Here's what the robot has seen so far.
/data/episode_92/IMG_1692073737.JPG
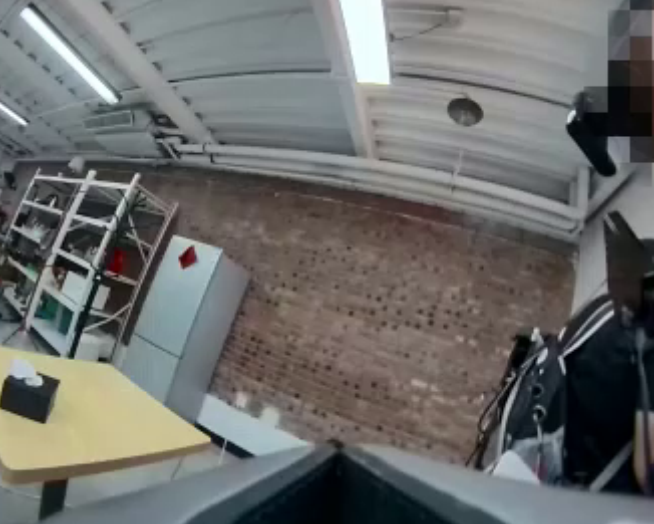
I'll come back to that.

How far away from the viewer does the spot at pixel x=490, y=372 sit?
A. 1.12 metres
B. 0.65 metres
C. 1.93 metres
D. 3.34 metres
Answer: C. 1.93 metres
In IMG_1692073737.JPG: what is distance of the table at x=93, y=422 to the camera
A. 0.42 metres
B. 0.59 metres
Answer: B. 0.59 metres
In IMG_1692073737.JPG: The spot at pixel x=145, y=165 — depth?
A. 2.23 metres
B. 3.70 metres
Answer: B. 3.70 metres
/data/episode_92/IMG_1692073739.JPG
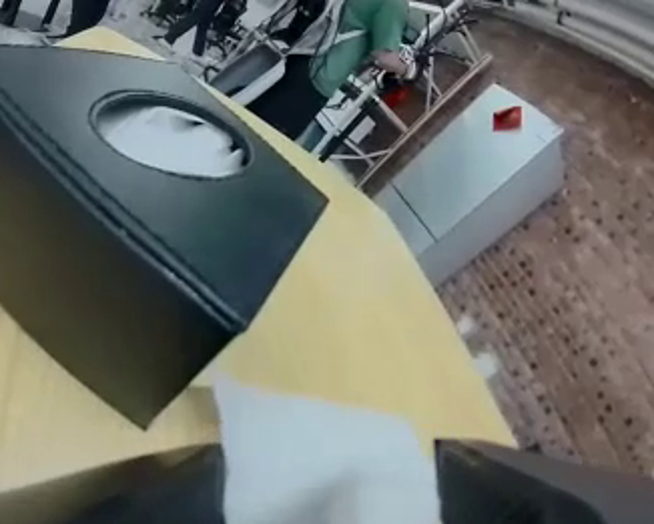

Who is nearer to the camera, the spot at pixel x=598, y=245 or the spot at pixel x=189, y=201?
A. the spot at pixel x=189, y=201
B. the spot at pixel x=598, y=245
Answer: A. the spot at pixel x=189, y=201
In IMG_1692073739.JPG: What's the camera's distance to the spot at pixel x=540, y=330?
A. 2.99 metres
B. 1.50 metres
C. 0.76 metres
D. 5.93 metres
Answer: B. 1.50 metres
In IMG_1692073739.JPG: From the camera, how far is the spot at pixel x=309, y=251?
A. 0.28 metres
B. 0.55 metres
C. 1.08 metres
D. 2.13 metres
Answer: A. 0.28 metres
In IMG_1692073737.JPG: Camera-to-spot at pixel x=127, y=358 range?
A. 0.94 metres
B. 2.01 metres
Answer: B. 2.01 metres
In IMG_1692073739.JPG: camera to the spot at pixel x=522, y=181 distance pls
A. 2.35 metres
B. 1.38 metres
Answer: B. 1.38 metres
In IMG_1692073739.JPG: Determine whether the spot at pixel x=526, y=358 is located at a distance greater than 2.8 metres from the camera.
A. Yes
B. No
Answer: B. No
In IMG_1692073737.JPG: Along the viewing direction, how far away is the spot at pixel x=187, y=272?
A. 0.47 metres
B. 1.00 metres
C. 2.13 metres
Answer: C. 2.13 metres
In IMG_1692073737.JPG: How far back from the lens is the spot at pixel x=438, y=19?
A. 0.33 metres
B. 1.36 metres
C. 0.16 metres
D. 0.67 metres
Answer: B. 1.36 metres
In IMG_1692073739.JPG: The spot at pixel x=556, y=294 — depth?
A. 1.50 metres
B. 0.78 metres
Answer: A. 1.50 metres
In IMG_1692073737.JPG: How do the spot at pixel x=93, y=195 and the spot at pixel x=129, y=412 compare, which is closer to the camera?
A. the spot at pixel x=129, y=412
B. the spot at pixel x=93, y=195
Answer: A. the spot at pixel x=129, y=412
